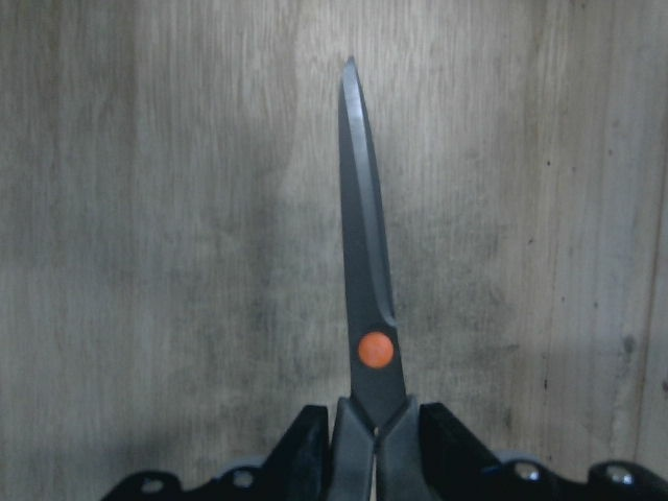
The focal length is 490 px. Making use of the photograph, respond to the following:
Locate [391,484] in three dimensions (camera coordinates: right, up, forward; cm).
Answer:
(1.3, -5.3, 11.0)

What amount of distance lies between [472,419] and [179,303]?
0.397 ft

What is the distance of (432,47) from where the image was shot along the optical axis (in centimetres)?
17.0

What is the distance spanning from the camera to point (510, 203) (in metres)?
0.182

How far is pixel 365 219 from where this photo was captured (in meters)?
0.133

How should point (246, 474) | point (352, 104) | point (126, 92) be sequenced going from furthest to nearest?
point (126, 92)
point (352, 104)
point (246, 474)

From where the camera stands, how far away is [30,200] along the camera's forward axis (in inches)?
6.17

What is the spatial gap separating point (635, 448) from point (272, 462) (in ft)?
0.430

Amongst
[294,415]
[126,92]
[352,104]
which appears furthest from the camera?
[294,415]

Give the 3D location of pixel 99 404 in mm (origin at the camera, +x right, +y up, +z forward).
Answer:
(-82, -53, 168)

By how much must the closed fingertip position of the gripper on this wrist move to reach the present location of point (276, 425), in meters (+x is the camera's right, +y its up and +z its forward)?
(-0.034, -0.007, 0.019)

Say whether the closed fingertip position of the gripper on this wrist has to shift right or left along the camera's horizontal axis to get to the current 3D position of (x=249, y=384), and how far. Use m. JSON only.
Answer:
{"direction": "left", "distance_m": 0.043}

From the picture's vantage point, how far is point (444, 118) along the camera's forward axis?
0.174 meters

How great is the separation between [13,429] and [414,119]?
0.175m

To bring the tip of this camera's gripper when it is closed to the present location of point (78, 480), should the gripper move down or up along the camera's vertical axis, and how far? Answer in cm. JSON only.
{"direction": "down", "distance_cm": 2.3}

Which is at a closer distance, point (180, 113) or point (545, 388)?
point (180, 113)

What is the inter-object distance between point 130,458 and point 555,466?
162 mm

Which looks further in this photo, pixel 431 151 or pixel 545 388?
pixel 545 388

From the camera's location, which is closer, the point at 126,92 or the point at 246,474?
the point at 246,474

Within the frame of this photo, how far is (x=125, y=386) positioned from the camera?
168 mm

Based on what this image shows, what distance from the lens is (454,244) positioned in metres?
0.181

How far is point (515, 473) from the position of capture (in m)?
0.102

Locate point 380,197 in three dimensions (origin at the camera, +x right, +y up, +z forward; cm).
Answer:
(1.2, 1.5, 13.6)

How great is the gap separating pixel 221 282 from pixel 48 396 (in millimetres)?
70

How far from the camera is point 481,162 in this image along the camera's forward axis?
17.8 centimetres

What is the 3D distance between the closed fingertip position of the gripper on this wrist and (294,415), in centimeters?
3.3

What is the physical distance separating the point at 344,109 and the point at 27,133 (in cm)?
10.3
